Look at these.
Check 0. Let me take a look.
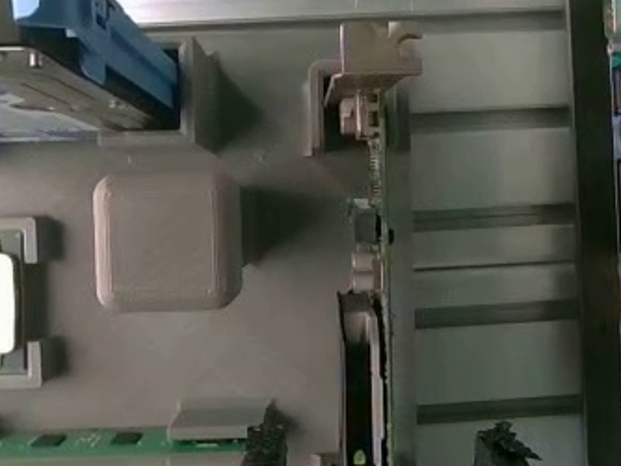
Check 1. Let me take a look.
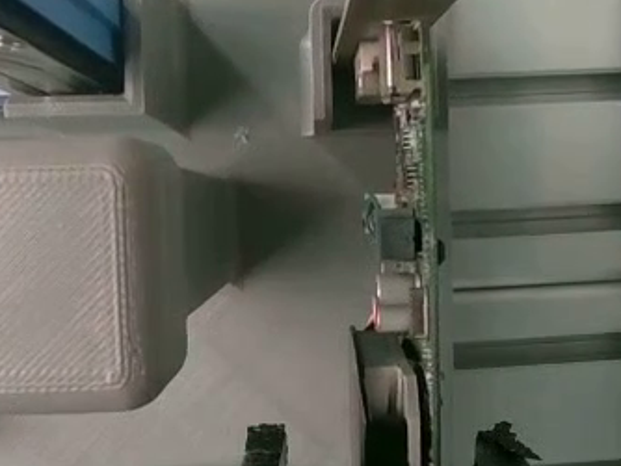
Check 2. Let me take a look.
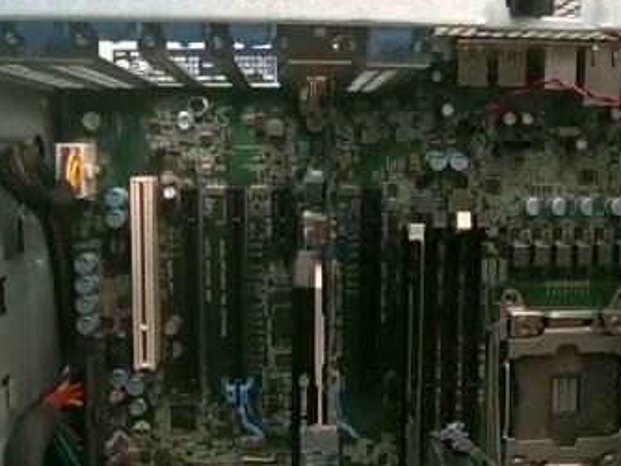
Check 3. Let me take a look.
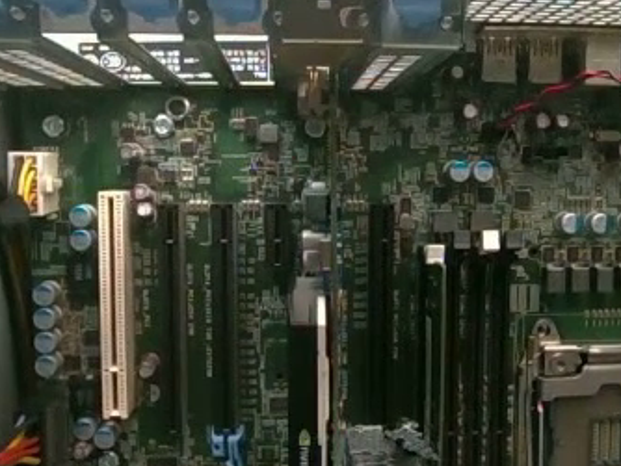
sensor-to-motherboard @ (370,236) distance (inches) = 11.3
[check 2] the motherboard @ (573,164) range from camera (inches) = 13.3
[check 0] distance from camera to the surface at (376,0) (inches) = 11.6
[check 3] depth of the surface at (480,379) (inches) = 11.6
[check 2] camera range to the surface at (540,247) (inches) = 13.3
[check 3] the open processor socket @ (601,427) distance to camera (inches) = 11.7
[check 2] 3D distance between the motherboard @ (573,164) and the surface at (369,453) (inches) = 6.6
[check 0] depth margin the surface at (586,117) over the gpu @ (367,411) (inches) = 2.3
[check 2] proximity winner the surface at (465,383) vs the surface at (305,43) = surface at (305,43)
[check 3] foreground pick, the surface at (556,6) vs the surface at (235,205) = surface at (556,6)
